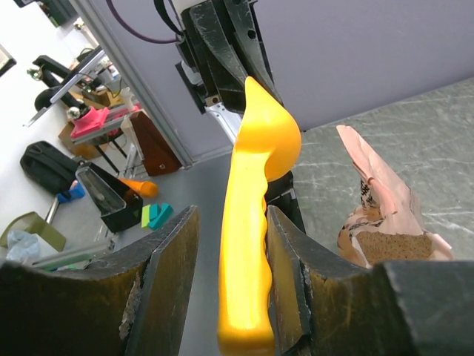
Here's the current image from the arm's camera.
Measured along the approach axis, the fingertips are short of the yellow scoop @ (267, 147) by 5.2 cm.
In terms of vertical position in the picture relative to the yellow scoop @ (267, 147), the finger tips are further down.
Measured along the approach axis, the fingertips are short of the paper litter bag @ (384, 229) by 9.6 cm.
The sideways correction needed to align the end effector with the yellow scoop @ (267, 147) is 2.1 cm to the right.
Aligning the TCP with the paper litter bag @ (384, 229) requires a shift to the right.
